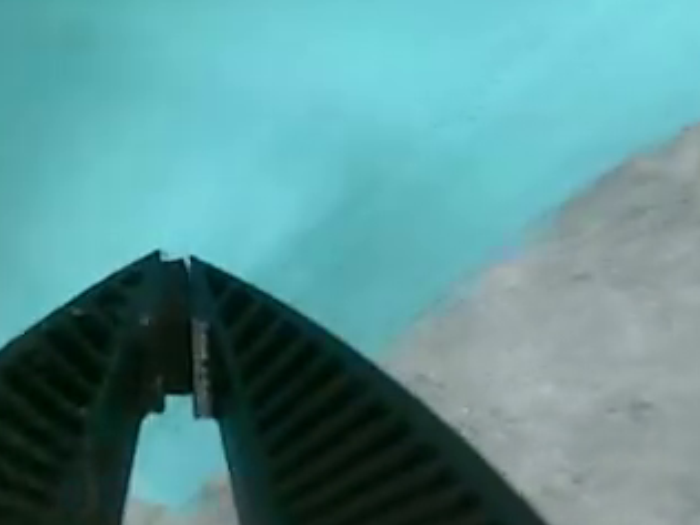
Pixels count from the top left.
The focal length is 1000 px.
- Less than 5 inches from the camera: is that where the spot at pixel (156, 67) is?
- No
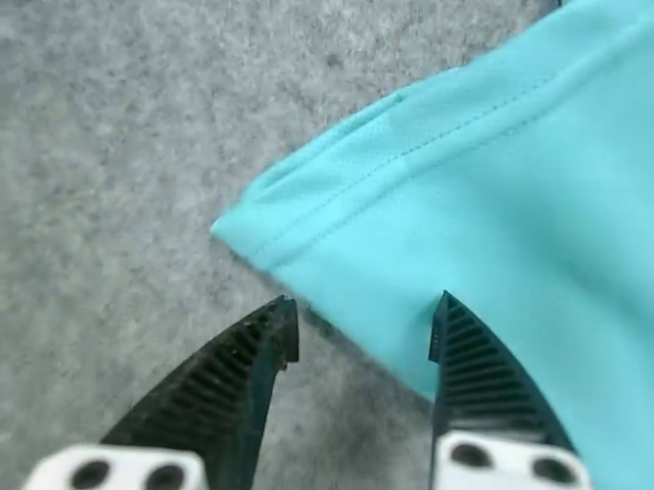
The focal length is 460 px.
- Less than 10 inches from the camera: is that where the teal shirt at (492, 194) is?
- Yes
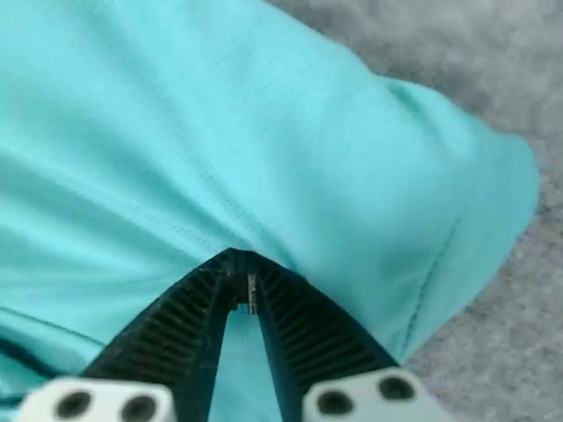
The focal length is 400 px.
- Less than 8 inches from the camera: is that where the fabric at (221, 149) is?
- Yes
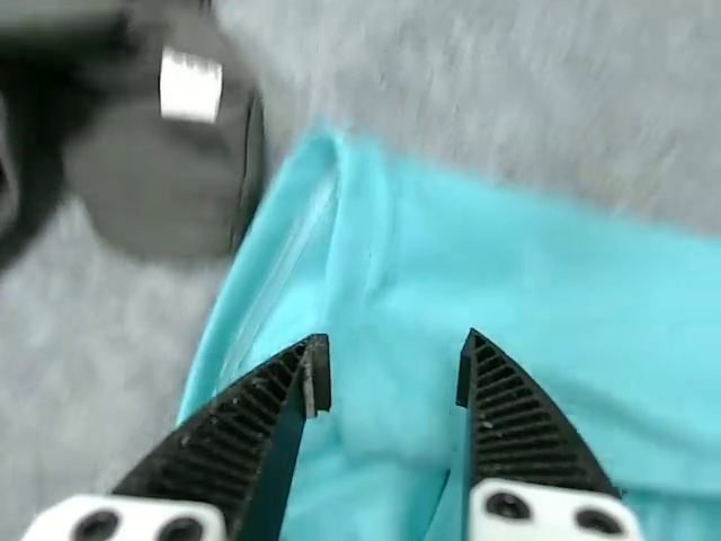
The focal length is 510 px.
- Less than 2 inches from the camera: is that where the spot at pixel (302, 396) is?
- No
